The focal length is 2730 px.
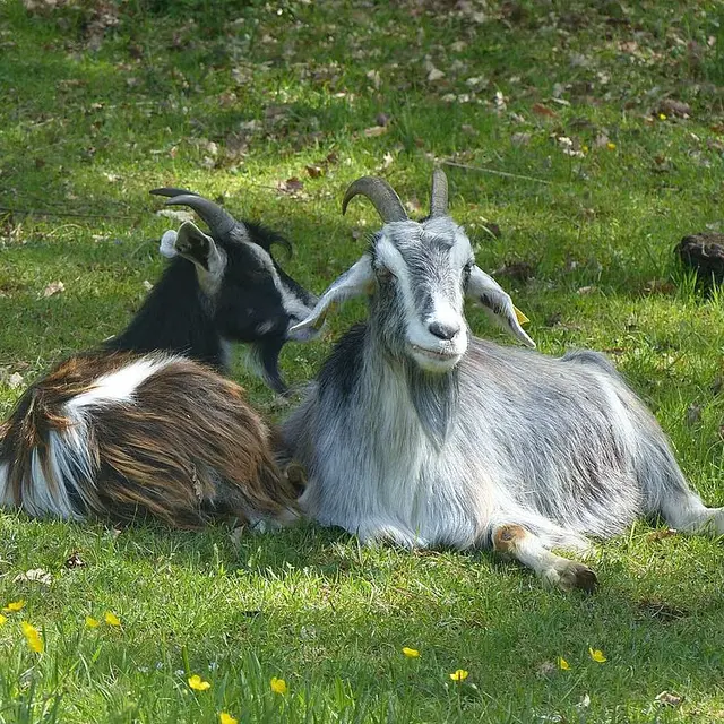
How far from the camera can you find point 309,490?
11680 mm

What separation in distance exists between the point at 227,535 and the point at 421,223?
1522mm

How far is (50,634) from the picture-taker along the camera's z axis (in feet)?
28.1

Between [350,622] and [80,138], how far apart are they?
45.2 ft

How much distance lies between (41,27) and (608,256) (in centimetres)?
1018

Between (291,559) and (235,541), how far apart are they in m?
0.35

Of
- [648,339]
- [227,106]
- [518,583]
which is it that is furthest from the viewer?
[227,106]

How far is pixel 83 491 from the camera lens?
35.8ft

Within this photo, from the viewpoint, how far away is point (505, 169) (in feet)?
69.2

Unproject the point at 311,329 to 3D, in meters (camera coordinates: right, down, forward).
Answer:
(-0.21, -0.13, 11.38)

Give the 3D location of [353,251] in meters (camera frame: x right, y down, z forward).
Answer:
(-0.06, -0.74, 18.22)

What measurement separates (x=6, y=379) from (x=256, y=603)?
499 centimetres

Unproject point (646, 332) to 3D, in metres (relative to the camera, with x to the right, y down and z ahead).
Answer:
(1.61, -0.17, 15.46)

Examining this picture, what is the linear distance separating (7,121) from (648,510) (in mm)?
12243

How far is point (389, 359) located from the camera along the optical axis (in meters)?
10.9

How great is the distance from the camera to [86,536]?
1055 cm

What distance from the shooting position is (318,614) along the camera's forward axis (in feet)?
31.1

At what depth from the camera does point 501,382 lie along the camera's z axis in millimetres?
12133

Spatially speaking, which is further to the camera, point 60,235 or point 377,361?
point 60,235

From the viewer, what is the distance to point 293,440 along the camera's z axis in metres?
12.4

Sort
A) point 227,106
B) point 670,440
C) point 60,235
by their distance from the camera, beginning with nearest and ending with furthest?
point 670,440 < point 60,235 < point 227,106

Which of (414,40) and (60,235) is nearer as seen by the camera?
(60,235)

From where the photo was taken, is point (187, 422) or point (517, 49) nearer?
point (187, 422)
